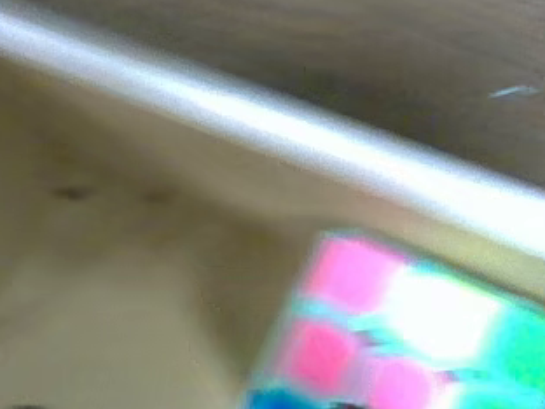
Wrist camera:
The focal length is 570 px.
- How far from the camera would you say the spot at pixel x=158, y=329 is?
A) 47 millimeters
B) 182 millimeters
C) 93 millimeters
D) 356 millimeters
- B)
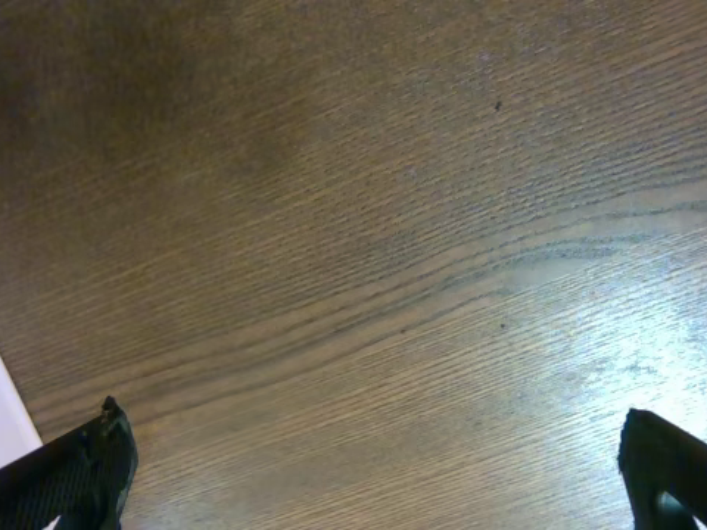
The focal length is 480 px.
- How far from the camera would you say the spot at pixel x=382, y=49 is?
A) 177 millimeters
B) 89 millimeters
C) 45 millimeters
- A)
